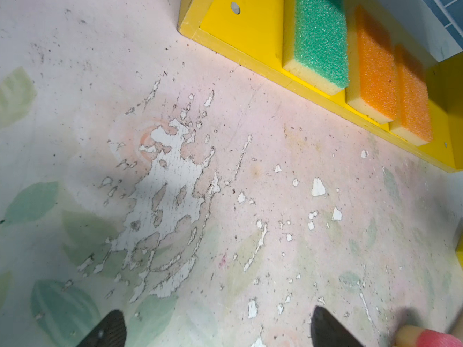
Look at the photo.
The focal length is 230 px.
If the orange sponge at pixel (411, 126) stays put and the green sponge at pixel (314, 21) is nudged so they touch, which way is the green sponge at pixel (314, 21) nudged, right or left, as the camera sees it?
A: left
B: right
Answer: B
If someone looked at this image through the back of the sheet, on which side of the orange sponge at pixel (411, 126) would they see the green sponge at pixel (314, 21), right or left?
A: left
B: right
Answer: B
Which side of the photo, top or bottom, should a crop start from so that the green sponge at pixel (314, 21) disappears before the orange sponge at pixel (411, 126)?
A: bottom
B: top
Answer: B
